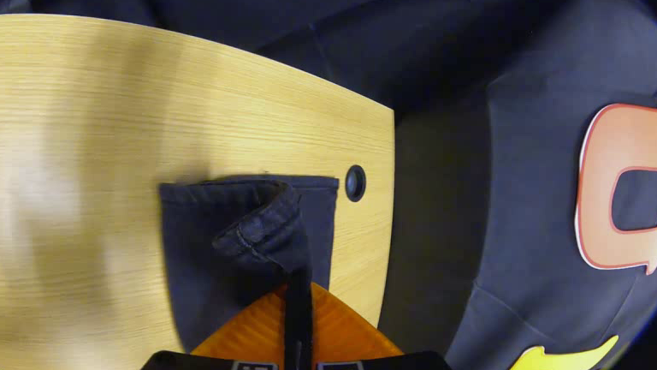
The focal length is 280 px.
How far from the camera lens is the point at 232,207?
19.8cm

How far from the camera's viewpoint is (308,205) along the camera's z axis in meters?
0.304

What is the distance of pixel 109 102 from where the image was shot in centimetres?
13.7

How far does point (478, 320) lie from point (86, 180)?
1.782 feet

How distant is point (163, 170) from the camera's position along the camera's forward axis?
0.179m

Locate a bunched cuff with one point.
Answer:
(263, 235)

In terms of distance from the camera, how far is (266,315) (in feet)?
0.350

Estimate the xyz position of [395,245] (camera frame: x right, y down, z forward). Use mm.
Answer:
(128, 129, 495)

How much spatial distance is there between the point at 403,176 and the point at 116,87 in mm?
452

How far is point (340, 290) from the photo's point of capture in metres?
0.387

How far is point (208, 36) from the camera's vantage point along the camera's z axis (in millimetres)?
491

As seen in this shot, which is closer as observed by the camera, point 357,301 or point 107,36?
point 107,36

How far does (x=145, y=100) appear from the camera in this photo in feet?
0.523

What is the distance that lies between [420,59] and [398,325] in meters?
0.578

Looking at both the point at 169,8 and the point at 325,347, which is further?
the point at 169,8

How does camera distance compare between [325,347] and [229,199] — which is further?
[229,199]

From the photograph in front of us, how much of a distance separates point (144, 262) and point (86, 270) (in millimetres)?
49

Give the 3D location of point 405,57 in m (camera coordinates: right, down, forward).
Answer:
(0.150, -0.267, 0.449)
